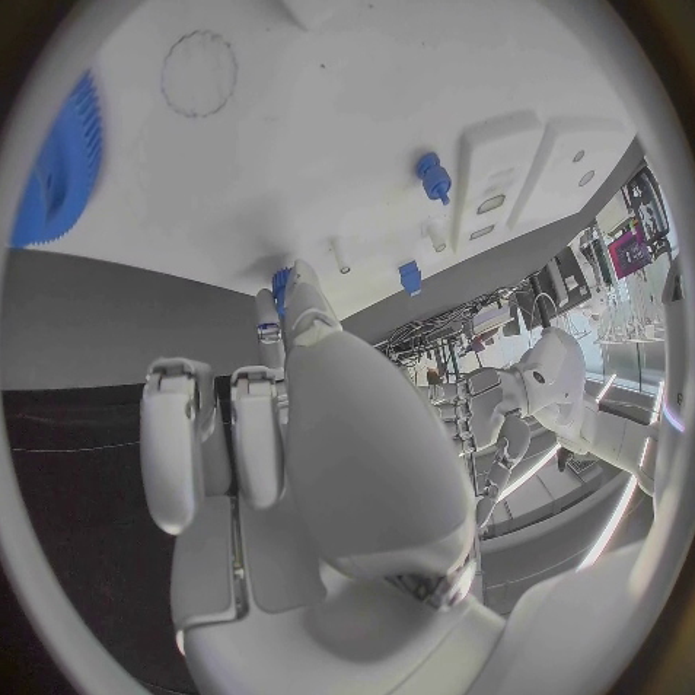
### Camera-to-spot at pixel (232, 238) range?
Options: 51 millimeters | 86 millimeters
86 millimeters

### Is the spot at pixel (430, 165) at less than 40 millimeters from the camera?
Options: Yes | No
No

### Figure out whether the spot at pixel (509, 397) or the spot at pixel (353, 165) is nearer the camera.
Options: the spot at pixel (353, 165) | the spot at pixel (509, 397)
the spot at pixel (353, 165)

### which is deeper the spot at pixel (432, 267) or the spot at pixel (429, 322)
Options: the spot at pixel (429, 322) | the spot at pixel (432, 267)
the spot at pixel (429, 322)

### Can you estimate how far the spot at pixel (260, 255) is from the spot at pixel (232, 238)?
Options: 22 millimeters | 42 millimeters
22 millimeters

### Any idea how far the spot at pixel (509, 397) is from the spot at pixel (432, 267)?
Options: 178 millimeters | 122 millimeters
178 millimeters

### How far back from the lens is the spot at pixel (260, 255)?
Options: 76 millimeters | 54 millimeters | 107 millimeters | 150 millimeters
107 millimeters

